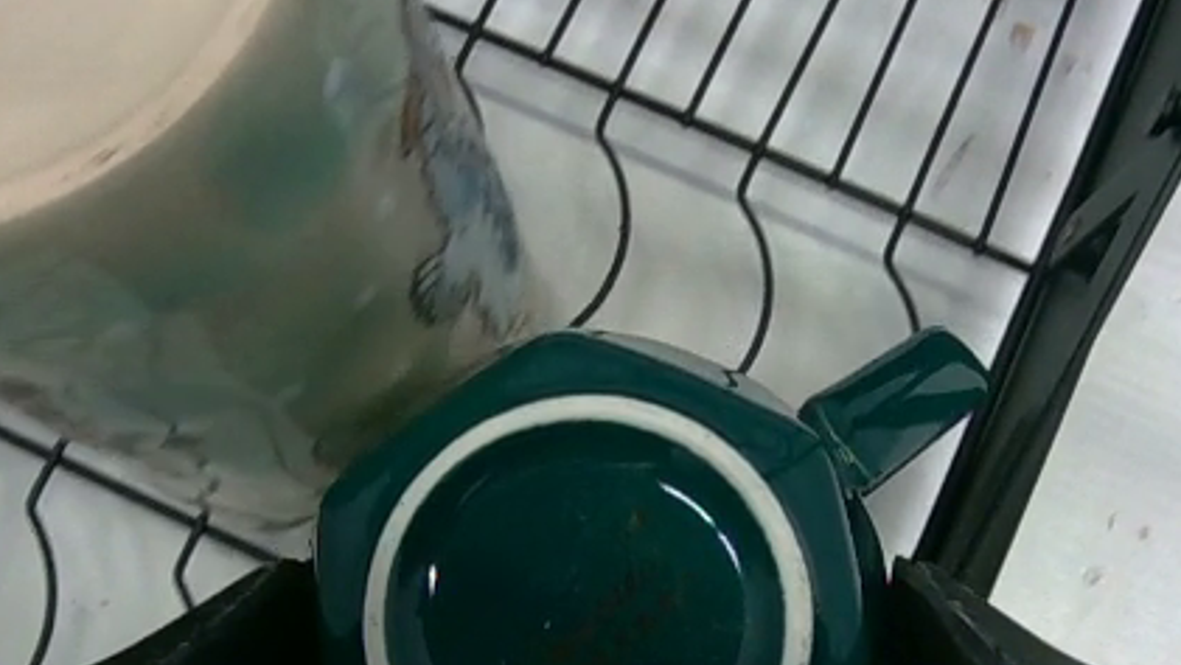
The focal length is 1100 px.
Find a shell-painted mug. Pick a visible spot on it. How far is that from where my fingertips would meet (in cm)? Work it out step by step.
Where the fingertips would meet: pixel (593, 650), depth ≈ 14.8 cm
Shell-painted mug: pixel (601, 579), depth ≈ 12.3 cm
Ahead = object depth - fingertip depth = 12.3 - 14.8 = -2.5 cm
Right of the fingertips ≈ 0.2 cm
Down from the fingertips ≈ -1.2 cm
Straight-line distance = √(ahead² + right² + down²) = √((-2.5)² + 0.2² + (-1.2)²) = 2.8 cm
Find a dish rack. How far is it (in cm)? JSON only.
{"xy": [809, 51], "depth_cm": 26.6}
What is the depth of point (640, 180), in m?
0.26
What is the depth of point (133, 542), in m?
0.25
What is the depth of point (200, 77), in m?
0.10
